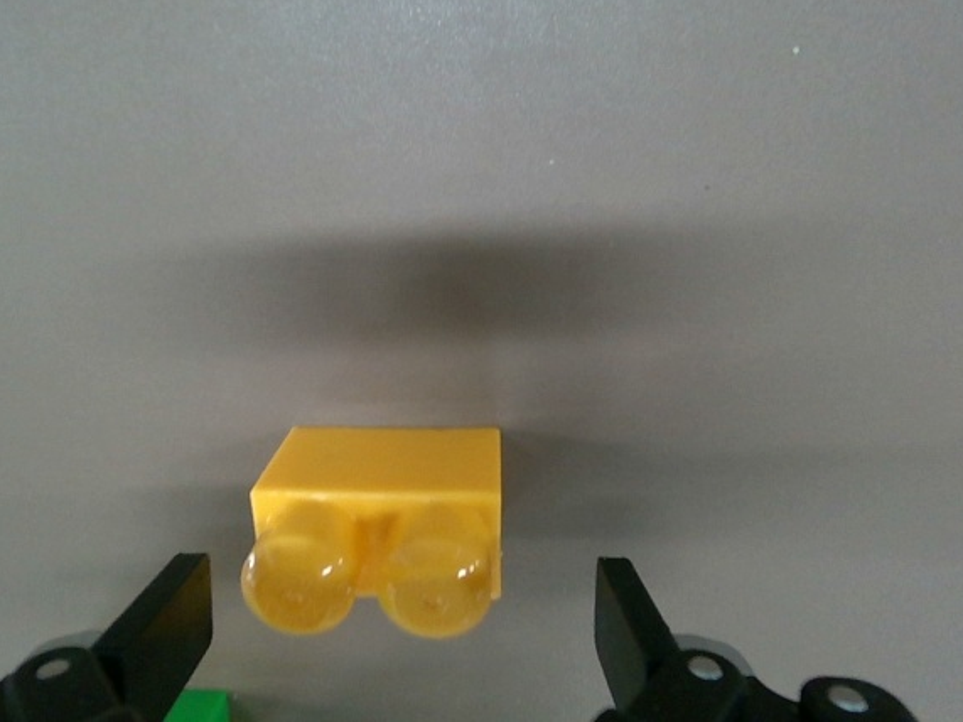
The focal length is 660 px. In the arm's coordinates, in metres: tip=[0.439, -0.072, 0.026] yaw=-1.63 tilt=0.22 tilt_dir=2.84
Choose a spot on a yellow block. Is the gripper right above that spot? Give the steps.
Yellow block: pixel (387, 511)
Going straight down, the gripper lands at: (406, 571)
Error right in the image ~ -0.004 m
Error up in the image ~ 0.018 m
Image right, in the arm's axes = (cos(yaw), sin(yaw)) = (cos(-1.63), sin(-1.63)) = (-0.059, -0.998)
Image up, in the arm's axes = (-sin(yaw), cos(yaw)) = (0.998, -0.059)
Move = error right * image right + error up * image up = -0.004 * (-0.059, -0.998) + 0.018 * (0.998, -0.059) = (0.018, 0.003) m
Target = tip + move = (0.439, -0.072) + (0.018, 0.003) = (0.457, -0.069) m
Distance to move = sqrt(0.018**2 + 0.003**2) = 0.018 m
Lined up (within 0.02 m)? 0.018 < 0.02, so yes
